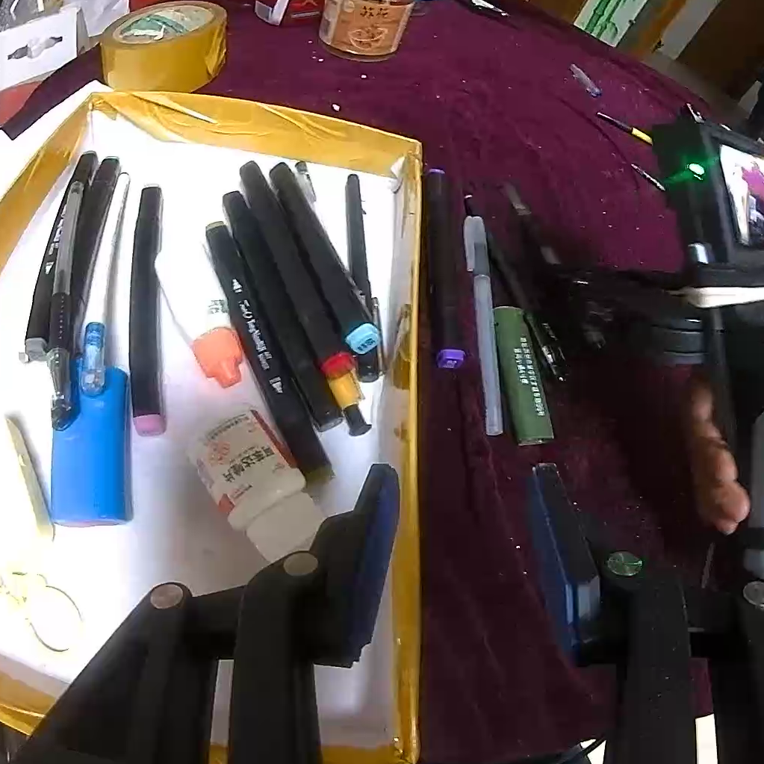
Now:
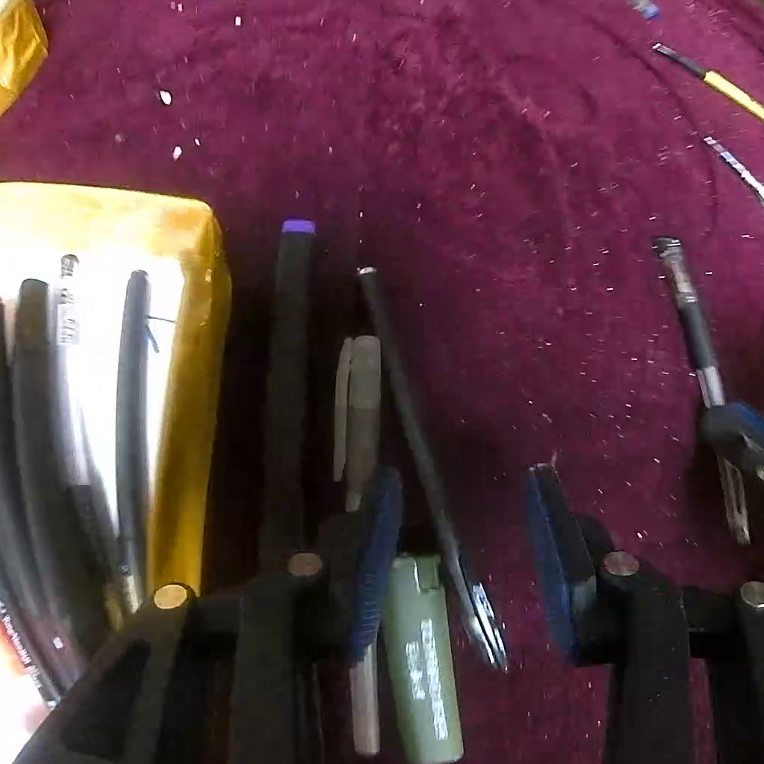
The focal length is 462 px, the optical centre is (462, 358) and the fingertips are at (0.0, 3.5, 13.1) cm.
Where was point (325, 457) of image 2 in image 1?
[461, 265]
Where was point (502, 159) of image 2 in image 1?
[521, 166]
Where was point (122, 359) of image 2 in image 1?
[348, 215]
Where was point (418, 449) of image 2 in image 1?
[507, 273]
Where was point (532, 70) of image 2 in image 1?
[529, 124]
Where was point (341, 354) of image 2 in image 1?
[465, 224]
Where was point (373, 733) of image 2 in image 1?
[498, 420]
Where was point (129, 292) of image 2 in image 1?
[349, 183]
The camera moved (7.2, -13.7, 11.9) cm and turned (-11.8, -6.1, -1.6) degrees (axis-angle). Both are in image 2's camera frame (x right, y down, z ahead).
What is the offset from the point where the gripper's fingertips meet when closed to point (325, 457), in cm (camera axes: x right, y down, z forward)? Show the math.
In image 1: (461, 265)
Lens distortion: small
With the camera's turn undone = (461, 265) rotated by (11.8, 6.1, 1.6) degrees = (516, 160)
Shift in y = 160 - 457 = -297 px
Pixels from centre = 160 - 358 = -198 px
Depth = (focal length × move down - pixels from centre × move ahead) / shift = (462 × (-13.7) - (-198) × 11.9) / (-297) = (-6329.4 - (-2356.2)) / (-297) = -3973.2 / (-297) = 13.4 cm
Right of the camera ≈ -4.2 cm
Down from the camera ≈ 3.0 cm
From the fingertips = (right, down, depth) - fingertips = (-4.2, 3.0, 13.4) - (0.0, 3.5, 13.1) = (-4.2, -0.5, 0.3) cm
Between the fingers? maybe
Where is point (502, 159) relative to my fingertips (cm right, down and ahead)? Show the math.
In image 1: (521, 166)
Lens distortion: too large to triangulate
Estimated depth ≈ 18.6 cm
Right of the camera ≈ 1.7 cm
Down from the camera ≈ -8.6 cm
From the fingertips = (right, down, depth) - fingertips = (1.7, -8.6, 18.6) - (0.0, 3.5, 13.1) = (1.7, -12.1, 5.5) cm
Between the fingers? no
